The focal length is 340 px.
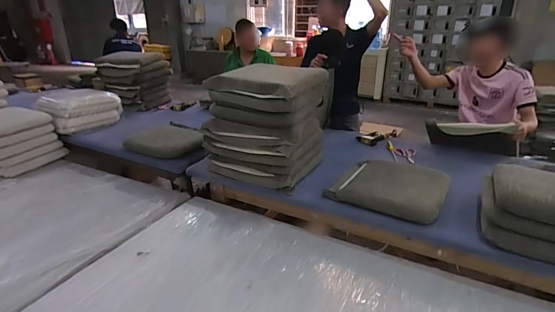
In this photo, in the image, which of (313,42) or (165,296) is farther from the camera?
(313,42)

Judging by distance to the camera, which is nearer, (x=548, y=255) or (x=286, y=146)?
(x=548, y=255)

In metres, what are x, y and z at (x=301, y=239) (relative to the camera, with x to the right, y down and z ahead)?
(0.101, 0.360, 1.454)

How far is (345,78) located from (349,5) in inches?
17.06

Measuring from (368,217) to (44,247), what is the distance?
4.375ft

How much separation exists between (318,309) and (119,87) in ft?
7.676

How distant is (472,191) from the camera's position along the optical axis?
148.6cm

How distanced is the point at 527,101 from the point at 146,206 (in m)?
2.142

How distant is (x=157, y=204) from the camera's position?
1636 mm

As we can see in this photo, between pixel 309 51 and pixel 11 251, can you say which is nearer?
pixel 11 251

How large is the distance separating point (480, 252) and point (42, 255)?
1.639m

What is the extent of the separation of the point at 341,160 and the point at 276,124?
1.668ft

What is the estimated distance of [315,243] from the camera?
146.3cm

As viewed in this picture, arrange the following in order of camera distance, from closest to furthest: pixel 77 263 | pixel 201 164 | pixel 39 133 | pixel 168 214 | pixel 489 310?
pixel 489 310 < pixel 77 263 < pixel 168 214 < pixel 201 164 < pixel 39 133

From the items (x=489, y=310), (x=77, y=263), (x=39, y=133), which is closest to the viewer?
(x=489, y=310)

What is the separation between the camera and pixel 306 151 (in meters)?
1.593

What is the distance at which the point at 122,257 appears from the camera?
1335 millimetres

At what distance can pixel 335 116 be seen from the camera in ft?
7.467

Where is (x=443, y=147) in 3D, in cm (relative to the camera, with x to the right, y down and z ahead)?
(96.5, -4.8, 197.0)

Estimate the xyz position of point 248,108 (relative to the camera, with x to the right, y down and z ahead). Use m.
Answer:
(-0.123, -0.207, 1.459)

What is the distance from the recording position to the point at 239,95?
146.8 cm

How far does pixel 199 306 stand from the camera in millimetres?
1099

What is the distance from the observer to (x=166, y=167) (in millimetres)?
1756
